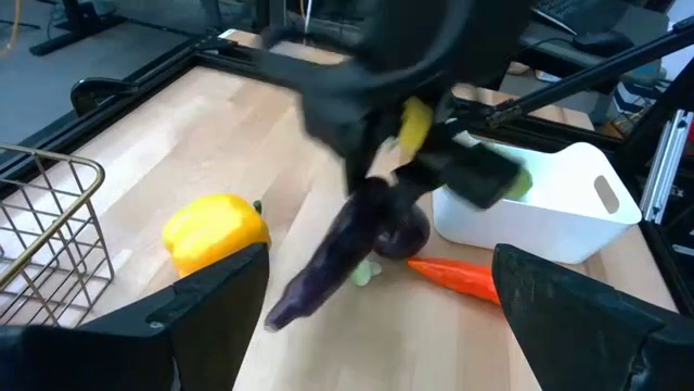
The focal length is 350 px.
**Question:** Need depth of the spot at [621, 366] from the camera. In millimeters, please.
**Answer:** Around 61 mm.

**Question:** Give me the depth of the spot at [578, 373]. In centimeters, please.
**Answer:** Around 7.1 cm.

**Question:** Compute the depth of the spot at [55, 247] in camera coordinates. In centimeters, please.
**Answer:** Around 33.2 cm.

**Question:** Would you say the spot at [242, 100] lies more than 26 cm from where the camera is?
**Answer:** Yes.

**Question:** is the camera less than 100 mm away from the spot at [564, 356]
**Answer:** Yes.

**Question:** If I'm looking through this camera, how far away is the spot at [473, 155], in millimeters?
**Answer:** Around 220 mm.

